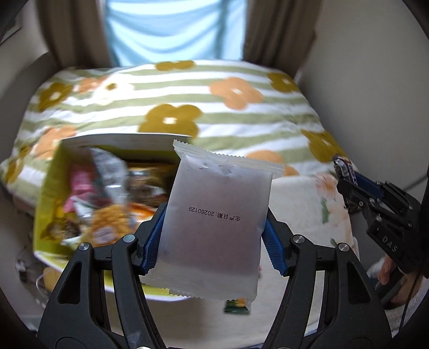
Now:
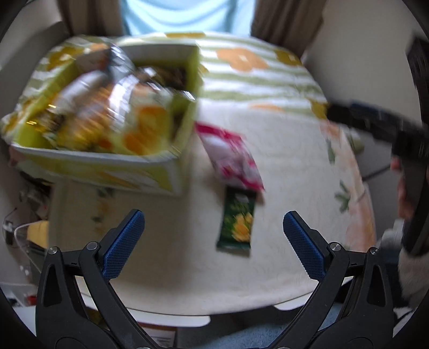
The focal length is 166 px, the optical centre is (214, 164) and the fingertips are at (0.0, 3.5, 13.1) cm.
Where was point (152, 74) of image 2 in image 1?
[146, 180]
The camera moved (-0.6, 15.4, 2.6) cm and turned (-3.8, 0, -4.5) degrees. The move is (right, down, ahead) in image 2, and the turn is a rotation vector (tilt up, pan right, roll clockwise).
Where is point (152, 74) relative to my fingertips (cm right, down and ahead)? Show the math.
Same point in image 1: (146, 180)
Lens distortion: too large to triangulate
Depth ≈ 24.8 cm
Right of the camera ≈ -11.1 cm
Down from the camera ≈ -15.9 cm
From the fingertips = (right, down, depth) - fingertips = (-11.1, -15.9, 24.8) - (0.0, 3.5, 13.1) = (-11.1, -19.4, 11.7) cm
Would the fingertips close on that exact spot? no
